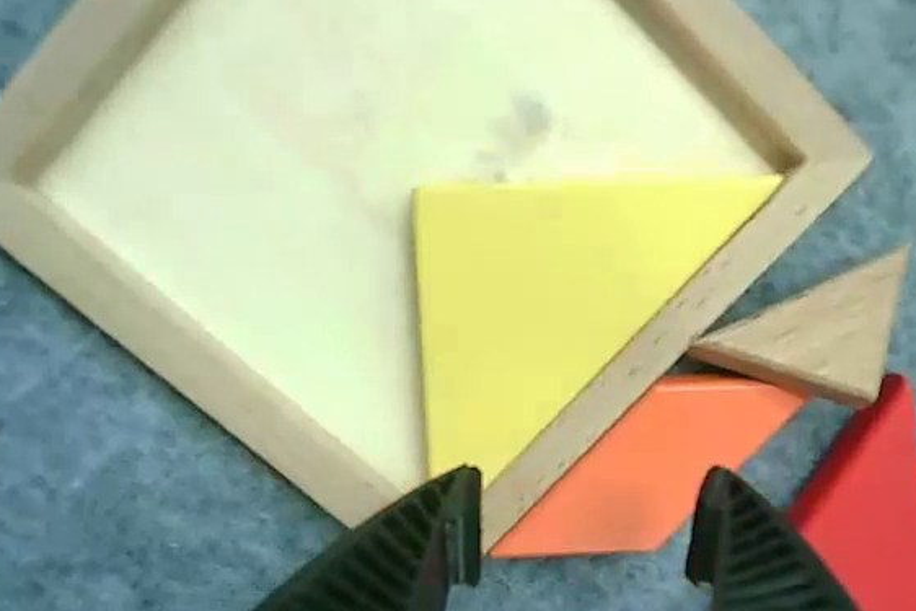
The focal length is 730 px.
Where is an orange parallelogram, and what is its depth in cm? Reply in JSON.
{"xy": [641, 466], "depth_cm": 14.5}
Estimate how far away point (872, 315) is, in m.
0.140
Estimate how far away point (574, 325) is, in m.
0.138
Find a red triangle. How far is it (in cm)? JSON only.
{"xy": [869, 564], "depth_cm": 15.1}
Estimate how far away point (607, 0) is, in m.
0.134
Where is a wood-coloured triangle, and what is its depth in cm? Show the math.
Position in the image: (820, 342)
Endpoints: (796, 297), (844, 402)
Size in pixels = sqrt((844 - 796)**2 + (402 - 297)**2) = 115 px
Physical size ~ 2.2 cm
Distance = focal length * physical size / size in pixels = 730 * 2.2 / 115 = 14.0 cm
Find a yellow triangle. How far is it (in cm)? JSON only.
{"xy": [543, 308], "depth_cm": 13.7}
